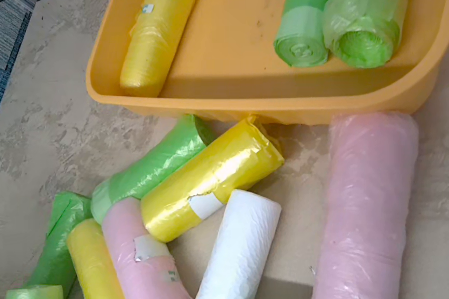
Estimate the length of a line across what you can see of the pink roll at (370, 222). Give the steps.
Physical span ≈ 5.1 cm
Opposite edges: (325, 217), (406, 227)
Span in pixels = √((406 − 325)² + (227 − 217)²) = 82 px
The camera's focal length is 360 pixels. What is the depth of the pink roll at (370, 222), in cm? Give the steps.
Depth = focal length × physical span / span in pixels = 360 × 5.1 / 82 = 22.4 cm
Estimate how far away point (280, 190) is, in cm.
31.9
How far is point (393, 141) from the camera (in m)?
0.24
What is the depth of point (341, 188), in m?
0.24
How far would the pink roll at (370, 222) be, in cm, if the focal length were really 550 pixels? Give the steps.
Depth = focal length × physical span / span in pixels = 550 × 5.1 / 82 = 34.2 cm
